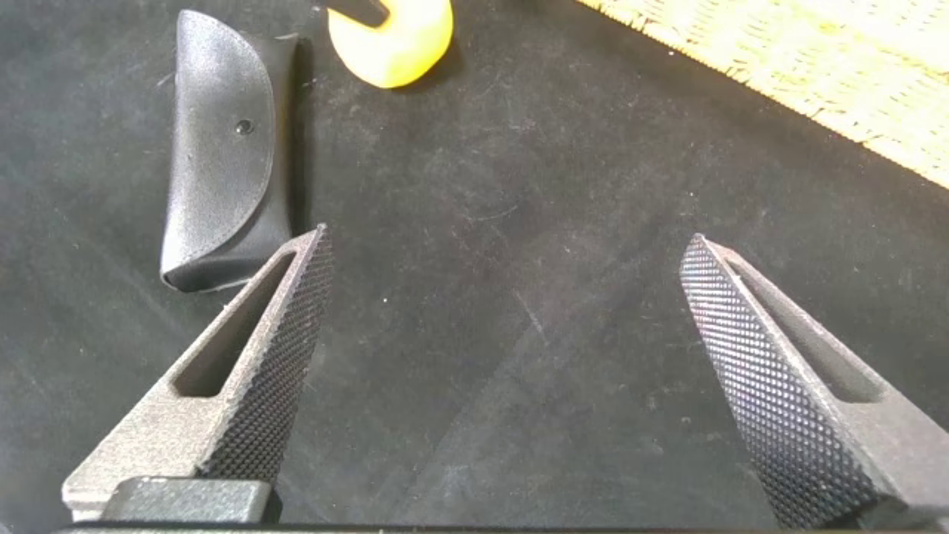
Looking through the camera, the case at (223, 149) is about 27.5 centimeters away.
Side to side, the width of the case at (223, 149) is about 6.4 centimeters.
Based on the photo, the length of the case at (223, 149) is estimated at 15.7 centimeters.
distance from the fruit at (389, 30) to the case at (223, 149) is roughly 11.6 centimeters
